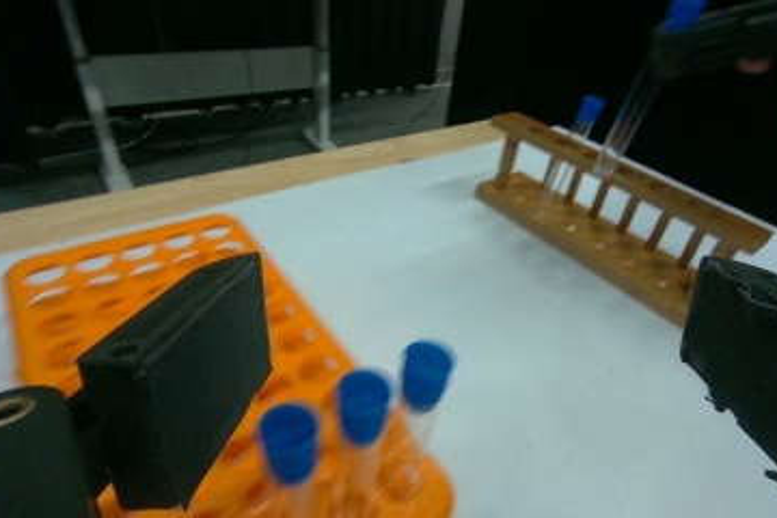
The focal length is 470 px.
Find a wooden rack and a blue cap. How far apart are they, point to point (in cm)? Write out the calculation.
Wooden rack: pixel (655, 275), depth ≈ 38.7 cm
Blue cap: pixel (288, 421), depth ≈ 12.3 cm
Difference in the image plane ≈ 22.5 cm
Depth difference = 38.7 - 12.3 = 26.4 cm
Distance = √(difference in the image plane² + depth difference²) = √(22.5² + 26.4²) = 34.7 cm
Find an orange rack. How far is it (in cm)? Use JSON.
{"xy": [80, 285], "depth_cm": 24.9}
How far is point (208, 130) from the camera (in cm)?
195.0
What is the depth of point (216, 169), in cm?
170.4
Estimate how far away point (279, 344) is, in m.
0.236
